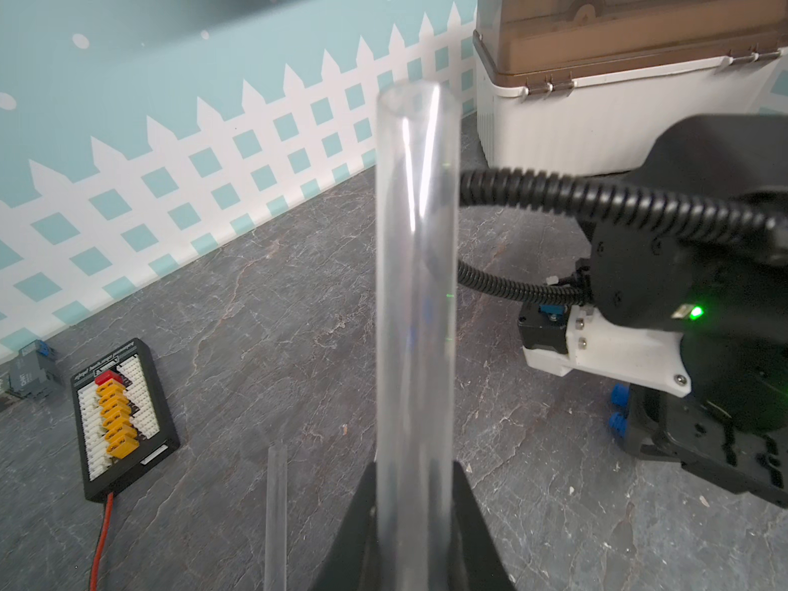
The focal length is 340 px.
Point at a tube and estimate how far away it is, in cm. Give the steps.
Position in the image: (424, 505)
Endpoints: (376, 341), (453, 343)
Span in pixels = √((453 − 376)² + (343 − 341)²) = 77 px
Physical span ≈ 1.6 cm
Depth = focal length × physical span / span in pixels = 340 × 1.6 / 77 = 7.1 cm
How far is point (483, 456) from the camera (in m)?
0.273
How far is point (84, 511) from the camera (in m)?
0.283
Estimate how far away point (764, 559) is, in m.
0.215
